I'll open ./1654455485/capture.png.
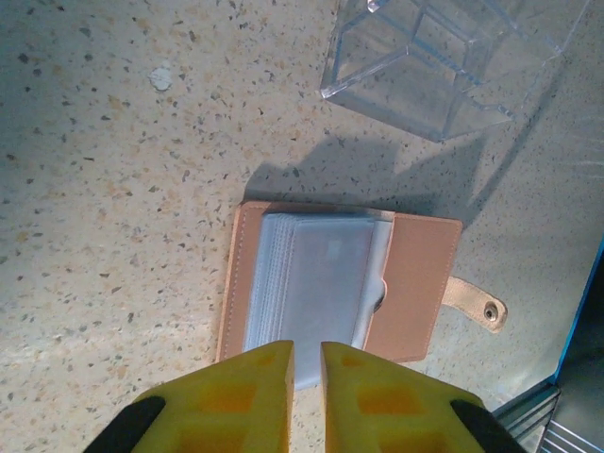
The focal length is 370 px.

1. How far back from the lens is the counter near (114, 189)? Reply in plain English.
The counter near (114, 189) appears at a camera distance of 5.3 in.
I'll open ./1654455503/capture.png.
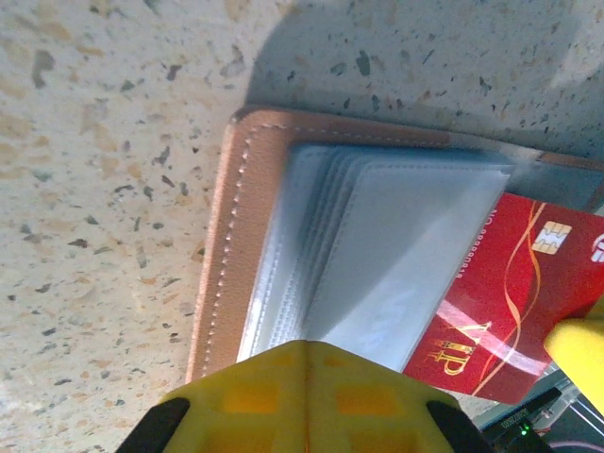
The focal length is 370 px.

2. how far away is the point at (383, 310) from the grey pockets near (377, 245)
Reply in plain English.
The actual distance between the grey pockets near (377, 245) and the point at (383, 310) is close to 1.0 in.
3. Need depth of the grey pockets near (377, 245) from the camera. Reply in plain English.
The grey pockets near (377, 245) lie at roughly 3.4 in from the camera.
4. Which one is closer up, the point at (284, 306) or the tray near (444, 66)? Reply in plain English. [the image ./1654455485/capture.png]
Between the tray near (444, 66) and the point at (284, 306), the nearer to the camera turns out to be the point at (284, 306).
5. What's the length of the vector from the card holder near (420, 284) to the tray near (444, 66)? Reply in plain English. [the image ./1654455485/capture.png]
A straight line from the card holder near (420, 284) to the tray near (444, 66) would be 5.4 in long.
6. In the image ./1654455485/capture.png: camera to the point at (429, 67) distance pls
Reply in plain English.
The point at (429, 67) lies at roughly 8.5 in from the camera.
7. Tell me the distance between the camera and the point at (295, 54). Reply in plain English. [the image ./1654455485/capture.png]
The camera is separated from the point at (295, 54) by 6.4 in.
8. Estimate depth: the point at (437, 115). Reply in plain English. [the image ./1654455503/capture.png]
From where the picture was taken, the point at (437, 115) is about 3.6 in away.
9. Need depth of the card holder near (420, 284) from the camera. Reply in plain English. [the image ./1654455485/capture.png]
The card holder near (420, 284) has a depth from the camera of 9.4 in.
